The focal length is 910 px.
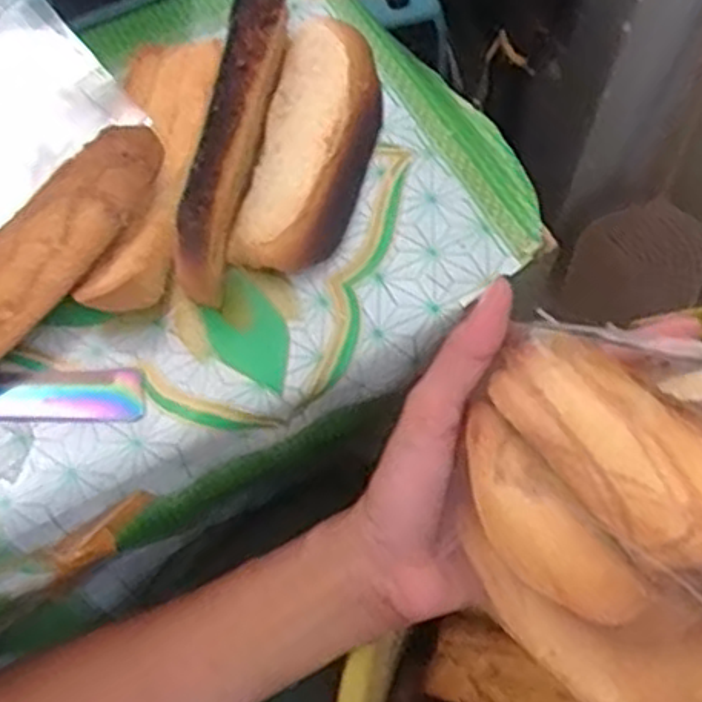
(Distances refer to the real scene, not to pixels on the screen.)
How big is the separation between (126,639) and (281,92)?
0.783ft

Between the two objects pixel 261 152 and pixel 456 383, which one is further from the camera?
pixel 261 152

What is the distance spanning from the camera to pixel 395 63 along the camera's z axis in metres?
0.424

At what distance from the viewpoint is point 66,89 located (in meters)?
0.397

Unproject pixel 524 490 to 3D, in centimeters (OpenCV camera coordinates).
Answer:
(6.0, 4.8, 31.8)

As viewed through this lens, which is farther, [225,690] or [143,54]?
[143,54]

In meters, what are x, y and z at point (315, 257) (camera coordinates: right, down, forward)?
(-0.015, -0.039, 0.374)

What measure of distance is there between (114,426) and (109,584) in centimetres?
16.0

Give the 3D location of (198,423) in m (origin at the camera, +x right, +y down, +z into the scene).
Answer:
(-0.058, 0.027, 0.346)

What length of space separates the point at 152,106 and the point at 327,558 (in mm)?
211

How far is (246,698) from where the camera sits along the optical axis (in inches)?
14.79

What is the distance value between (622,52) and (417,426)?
1.721ft

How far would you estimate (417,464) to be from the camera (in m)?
0.359

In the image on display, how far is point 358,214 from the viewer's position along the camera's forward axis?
15.10 inches

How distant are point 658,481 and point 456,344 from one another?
0.098 m

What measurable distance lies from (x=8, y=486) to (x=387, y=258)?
0.564 feet

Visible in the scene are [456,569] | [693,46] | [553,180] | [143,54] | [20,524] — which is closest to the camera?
[20,524]

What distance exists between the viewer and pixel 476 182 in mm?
391

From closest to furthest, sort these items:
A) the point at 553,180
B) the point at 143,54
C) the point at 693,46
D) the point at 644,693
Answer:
the point at 644,693 → the point at 143,54 → the point at 693,46 → the point at 553,180

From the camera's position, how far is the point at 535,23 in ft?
1.982

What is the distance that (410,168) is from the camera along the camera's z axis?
39.4 centimetres

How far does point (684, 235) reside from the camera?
37.28 inches

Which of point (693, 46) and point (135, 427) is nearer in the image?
point (135, 427)
